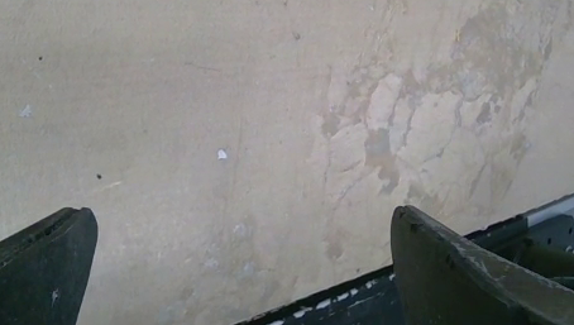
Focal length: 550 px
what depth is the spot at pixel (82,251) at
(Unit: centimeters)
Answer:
Roughly 14.0 cm.
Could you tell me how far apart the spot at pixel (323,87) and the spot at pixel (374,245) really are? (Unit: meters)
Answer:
Around 0.118 m, point to point.
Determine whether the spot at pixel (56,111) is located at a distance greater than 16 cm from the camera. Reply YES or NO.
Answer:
YES.
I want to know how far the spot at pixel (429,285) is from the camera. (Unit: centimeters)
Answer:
I'd say 11.8 cm.
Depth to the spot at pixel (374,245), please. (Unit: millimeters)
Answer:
379 mm or so.
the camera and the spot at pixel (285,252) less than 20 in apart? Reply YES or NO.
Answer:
YES.
